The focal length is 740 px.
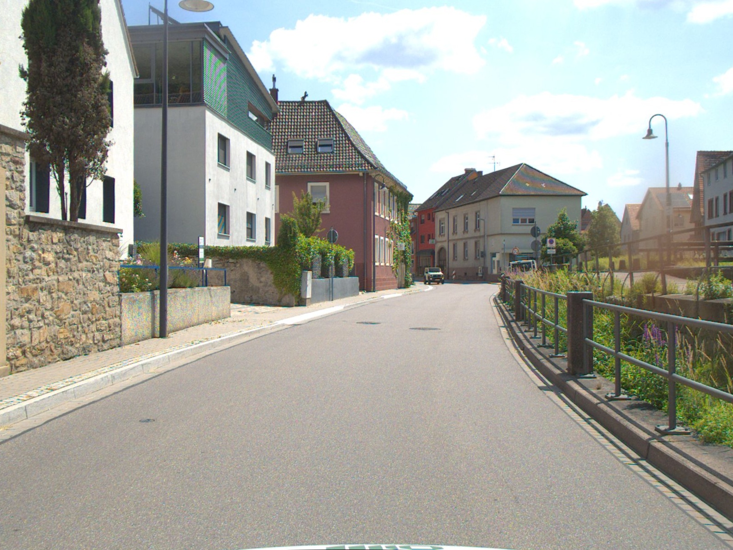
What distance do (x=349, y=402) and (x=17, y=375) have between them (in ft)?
13.4

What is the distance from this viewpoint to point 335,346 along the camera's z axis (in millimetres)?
14049

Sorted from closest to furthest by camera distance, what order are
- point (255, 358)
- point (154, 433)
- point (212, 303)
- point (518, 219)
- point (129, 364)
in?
1. point (154, 433)
2. point (129, 364)
3. point (255, 358)
4. point (212, 303)
5. point (518, 219)

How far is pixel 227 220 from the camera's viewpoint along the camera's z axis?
108 feet

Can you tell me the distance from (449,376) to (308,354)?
300 centimetres

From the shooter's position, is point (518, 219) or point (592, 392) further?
point (518, 219)

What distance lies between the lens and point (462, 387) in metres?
9.59

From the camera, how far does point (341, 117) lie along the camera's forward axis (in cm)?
5605

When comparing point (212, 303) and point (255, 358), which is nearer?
point (255, 358)

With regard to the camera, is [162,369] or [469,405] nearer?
[469,405]

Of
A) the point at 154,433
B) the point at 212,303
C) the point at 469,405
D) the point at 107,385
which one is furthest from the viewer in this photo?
the point at 212,303

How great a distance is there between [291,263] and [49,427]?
20.9m

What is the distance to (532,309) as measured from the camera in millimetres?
19021

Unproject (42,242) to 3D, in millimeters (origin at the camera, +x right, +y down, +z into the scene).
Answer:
(-4323, -419, 9756)

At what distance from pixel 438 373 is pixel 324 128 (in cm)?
4043

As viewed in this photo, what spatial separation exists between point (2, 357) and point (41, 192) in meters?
7.82

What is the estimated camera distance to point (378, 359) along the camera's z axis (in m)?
12.4

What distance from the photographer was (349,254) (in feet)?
131

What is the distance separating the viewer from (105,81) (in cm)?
1182

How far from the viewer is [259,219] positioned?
38.3m

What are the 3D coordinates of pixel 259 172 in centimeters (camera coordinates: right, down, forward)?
(-557, -512, 3836)

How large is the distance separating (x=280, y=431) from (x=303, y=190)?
40474mm

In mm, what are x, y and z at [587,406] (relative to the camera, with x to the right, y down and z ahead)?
(2542, 1444, 8619)
